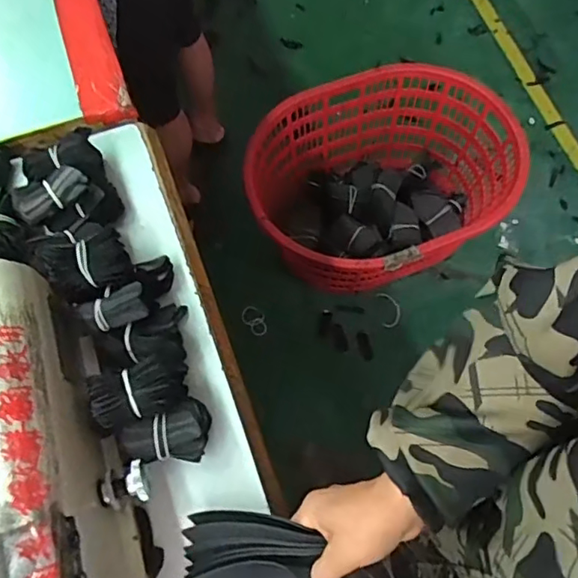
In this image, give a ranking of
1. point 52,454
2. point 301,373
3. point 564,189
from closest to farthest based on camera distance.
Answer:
point 52,454
point 301,373
point 564,189

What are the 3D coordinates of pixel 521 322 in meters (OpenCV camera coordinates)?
(0.140, 0.020, 0.342)

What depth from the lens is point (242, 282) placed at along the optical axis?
1.48 meters

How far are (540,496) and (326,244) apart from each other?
1.08 metres

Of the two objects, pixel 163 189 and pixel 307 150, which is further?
pixel 307 150

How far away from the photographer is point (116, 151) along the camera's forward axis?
27.09 inches

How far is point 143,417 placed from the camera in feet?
1.68

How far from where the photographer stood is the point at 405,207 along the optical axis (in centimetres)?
144.2

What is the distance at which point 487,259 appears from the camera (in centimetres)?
144.8

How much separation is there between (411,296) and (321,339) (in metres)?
0.25

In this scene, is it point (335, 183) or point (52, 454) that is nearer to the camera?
point (52, 454)

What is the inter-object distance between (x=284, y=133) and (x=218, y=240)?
329mm

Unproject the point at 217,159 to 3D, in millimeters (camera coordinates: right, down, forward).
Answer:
(-195, -354, 1544)

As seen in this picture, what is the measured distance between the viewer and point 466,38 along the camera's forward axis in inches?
70.19

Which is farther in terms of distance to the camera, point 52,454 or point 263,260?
point 263,260

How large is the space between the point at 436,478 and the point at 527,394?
85 millimetres

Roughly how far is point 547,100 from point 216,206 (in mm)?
1044

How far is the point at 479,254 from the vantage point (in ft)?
4.74

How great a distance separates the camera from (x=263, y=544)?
46.2 cm

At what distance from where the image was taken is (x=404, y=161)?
1.56 m

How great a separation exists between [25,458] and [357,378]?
104.4 cm

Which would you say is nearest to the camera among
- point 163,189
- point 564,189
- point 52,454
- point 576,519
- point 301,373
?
point 576,519

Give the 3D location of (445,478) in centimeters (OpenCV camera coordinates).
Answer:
(10.9, 13.2, 39.5)
